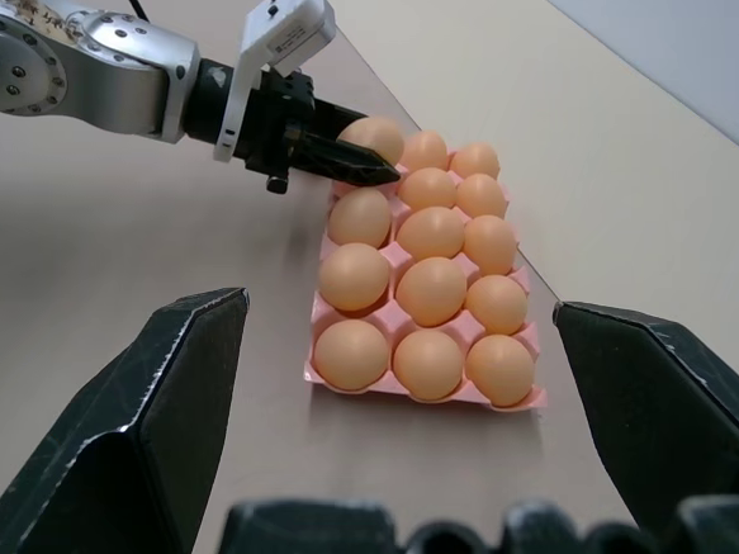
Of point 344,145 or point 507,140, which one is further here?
point 507,140

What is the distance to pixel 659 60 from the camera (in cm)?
64.7

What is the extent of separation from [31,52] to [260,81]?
112 millimetres

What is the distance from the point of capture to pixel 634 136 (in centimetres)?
56.8

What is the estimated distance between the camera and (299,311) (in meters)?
0.334

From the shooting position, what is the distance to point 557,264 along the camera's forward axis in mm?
406

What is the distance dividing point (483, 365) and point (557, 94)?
1.480 ft

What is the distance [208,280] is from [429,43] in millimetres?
461

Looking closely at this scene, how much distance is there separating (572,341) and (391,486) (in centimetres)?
20.0

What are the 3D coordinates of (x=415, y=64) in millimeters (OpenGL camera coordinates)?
(54, 251, -590)

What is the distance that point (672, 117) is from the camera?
617 mm

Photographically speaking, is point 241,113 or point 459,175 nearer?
point 241,113

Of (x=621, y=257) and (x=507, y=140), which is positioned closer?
(x=621, y=257)

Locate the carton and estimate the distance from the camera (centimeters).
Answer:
(314, 374), 27.3 centimeters

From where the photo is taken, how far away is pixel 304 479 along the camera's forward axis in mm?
263

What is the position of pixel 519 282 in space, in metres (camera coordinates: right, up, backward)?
(0.101, -0.003, -0.339)

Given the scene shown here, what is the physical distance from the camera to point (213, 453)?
0.262 ft

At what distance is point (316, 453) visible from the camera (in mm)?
273
